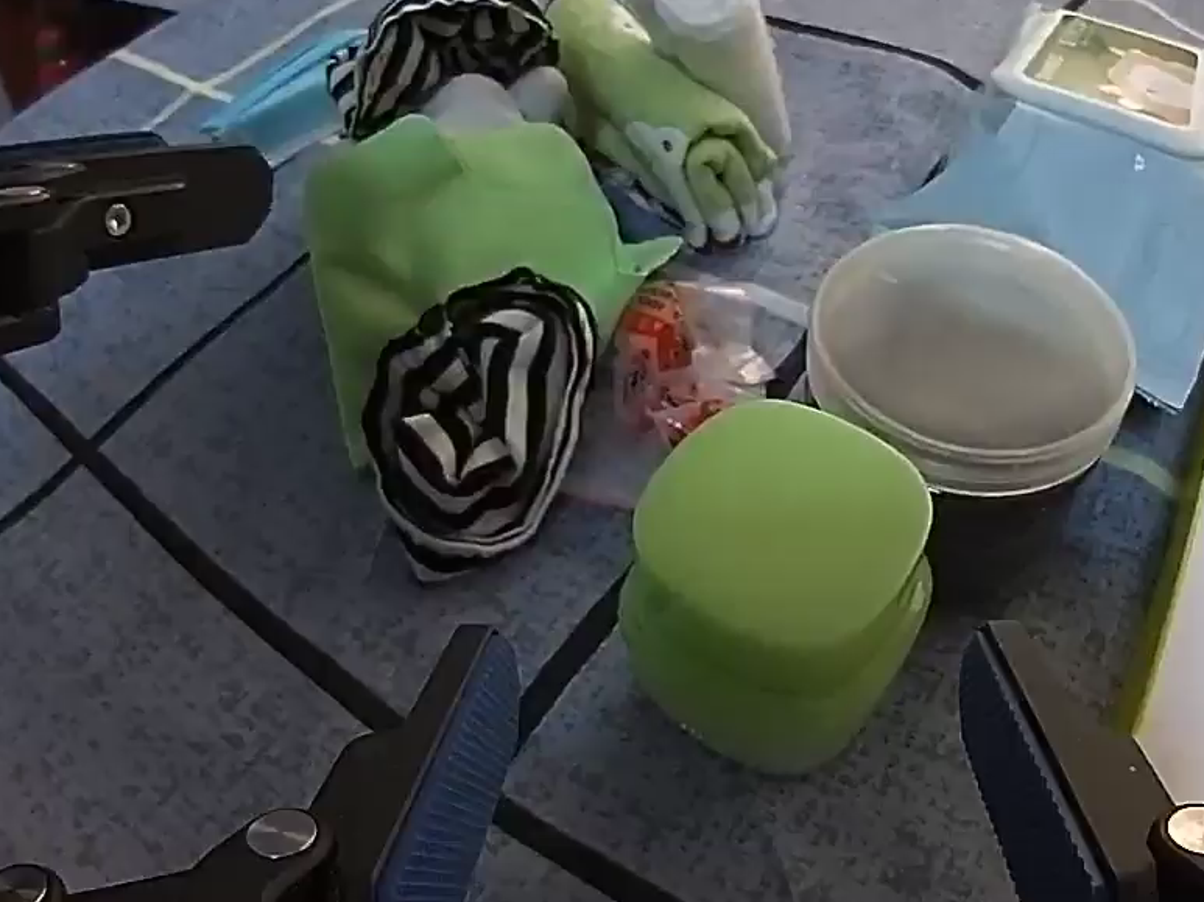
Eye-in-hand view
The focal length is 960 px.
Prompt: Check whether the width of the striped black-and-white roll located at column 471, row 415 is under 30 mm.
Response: no

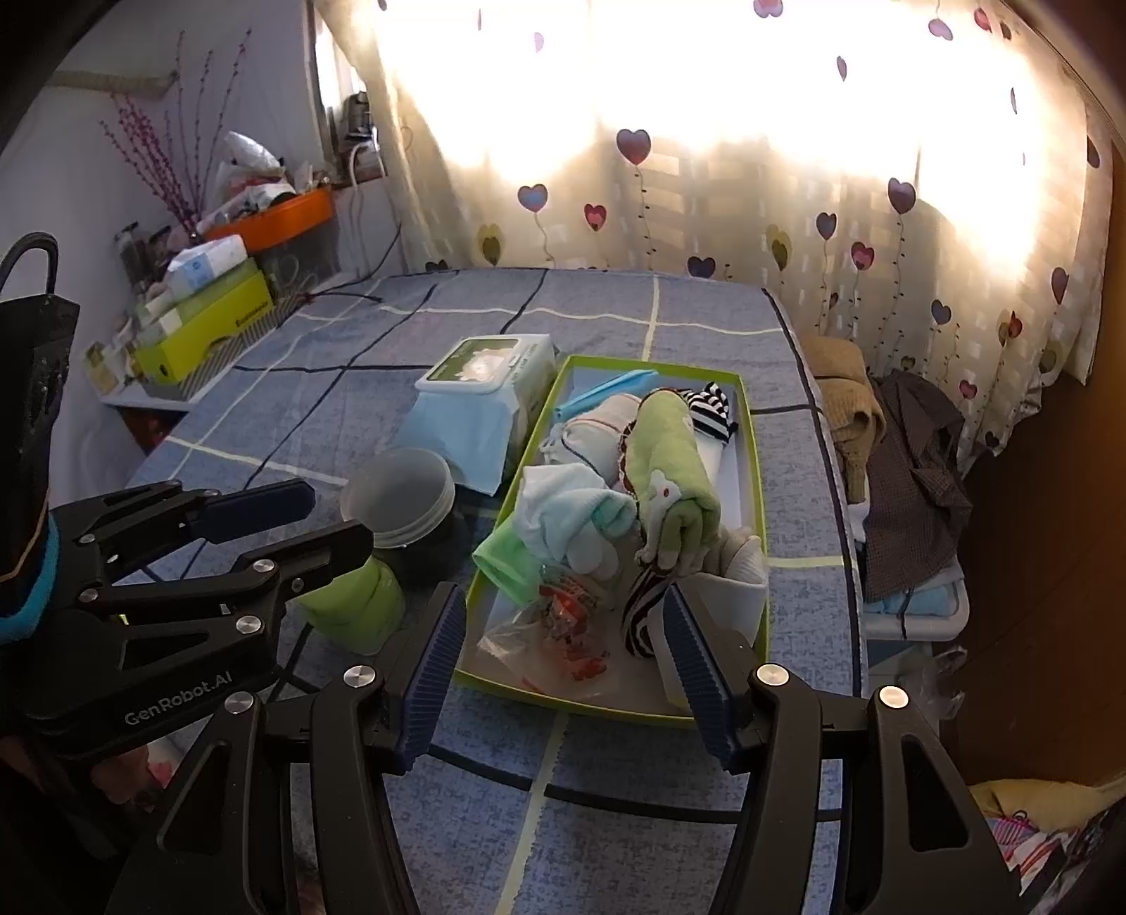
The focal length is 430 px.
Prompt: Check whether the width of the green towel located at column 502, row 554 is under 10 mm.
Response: no

